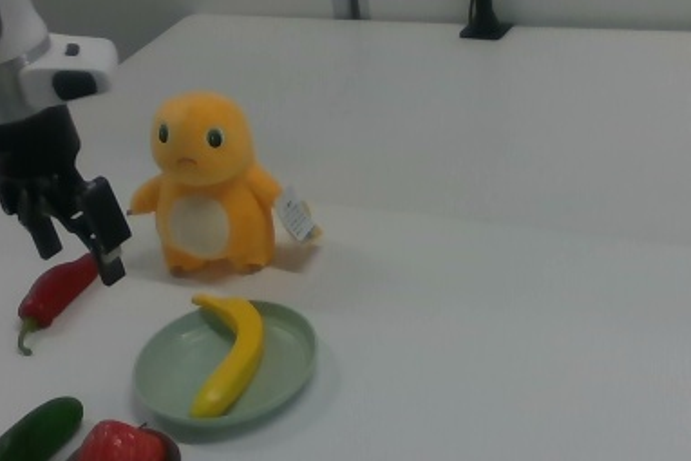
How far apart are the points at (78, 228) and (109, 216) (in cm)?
3.4
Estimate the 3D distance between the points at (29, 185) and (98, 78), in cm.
13.5
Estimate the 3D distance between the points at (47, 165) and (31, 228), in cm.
11.8
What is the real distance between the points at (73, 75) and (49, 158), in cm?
7.7
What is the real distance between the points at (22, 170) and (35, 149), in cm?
2.2
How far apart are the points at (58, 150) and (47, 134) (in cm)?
1.7
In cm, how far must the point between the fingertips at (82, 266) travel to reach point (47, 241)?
4.6
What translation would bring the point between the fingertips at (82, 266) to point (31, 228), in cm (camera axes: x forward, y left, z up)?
0.2, 4.6, 3.4
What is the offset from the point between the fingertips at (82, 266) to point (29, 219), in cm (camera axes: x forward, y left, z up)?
-1.0, 4.4, 4.2
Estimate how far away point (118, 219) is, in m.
0.909
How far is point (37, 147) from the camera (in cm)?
87.7
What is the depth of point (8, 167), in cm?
88.6
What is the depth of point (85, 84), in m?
0.854
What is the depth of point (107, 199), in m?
0.898
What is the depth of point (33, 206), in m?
0.967
